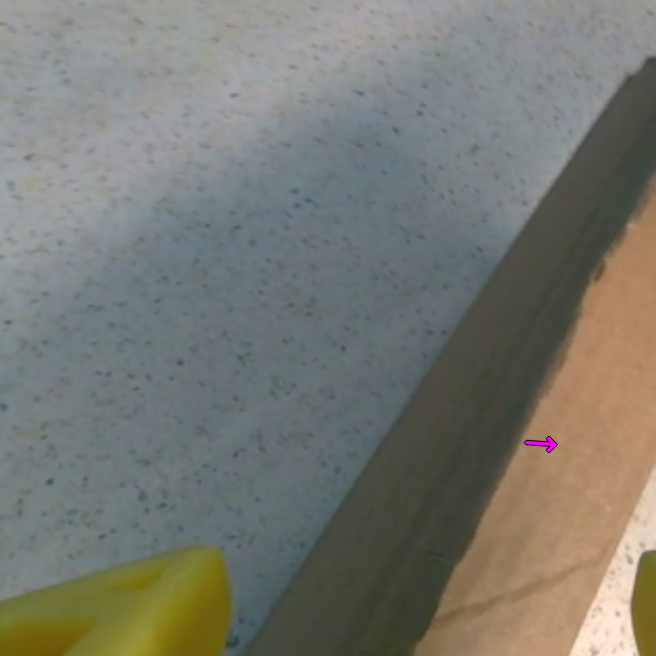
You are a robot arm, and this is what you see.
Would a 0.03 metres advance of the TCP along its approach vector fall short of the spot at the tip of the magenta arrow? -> Yep.
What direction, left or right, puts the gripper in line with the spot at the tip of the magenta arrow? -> Right.
